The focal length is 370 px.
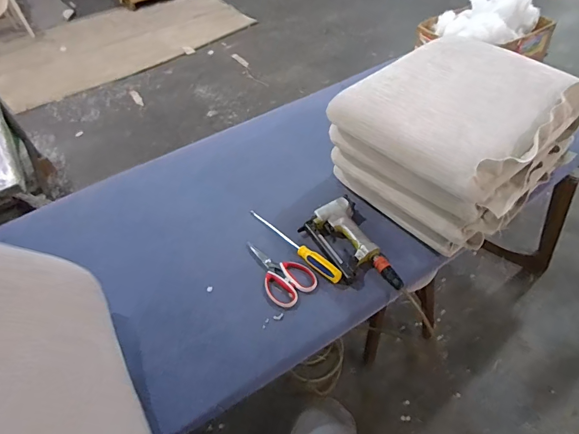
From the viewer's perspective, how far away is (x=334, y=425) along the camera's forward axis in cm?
69.0

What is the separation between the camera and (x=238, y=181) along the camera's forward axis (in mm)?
1030

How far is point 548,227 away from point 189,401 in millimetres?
1444

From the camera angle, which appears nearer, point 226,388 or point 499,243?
point 226,388

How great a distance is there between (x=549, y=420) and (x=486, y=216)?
0.890 meters

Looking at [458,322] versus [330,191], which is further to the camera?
[458,322]

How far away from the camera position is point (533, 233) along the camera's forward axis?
1.459 m

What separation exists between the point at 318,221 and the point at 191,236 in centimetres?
30.8

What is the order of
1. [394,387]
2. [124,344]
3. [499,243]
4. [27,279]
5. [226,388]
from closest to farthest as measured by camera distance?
[27,279], [226,388], [124,344], [394,387], [499,243]

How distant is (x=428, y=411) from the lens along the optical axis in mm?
1179

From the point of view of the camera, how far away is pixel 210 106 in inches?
110.21

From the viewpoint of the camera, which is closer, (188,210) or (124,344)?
(124,344)

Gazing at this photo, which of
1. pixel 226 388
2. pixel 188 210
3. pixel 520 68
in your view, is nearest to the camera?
pixel 226 388

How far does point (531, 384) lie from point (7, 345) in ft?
4.698

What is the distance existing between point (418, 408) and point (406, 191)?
0.864 meters

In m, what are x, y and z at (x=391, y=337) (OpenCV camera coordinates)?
(0.398, 0.469, 1.392)

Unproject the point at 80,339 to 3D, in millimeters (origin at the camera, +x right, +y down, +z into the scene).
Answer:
(-312, 184, 555)

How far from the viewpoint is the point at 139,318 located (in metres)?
0.728

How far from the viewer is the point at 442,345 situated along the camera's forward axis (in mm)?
1364

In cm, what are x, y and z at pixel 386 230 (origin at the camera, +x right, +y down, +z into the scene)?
(22.0, 3.1, 82.7)

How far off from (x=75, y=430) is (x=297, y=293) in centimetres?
41.1

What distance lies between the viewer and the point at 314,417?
0.698 m

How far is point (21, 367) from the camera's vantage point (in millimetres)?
464
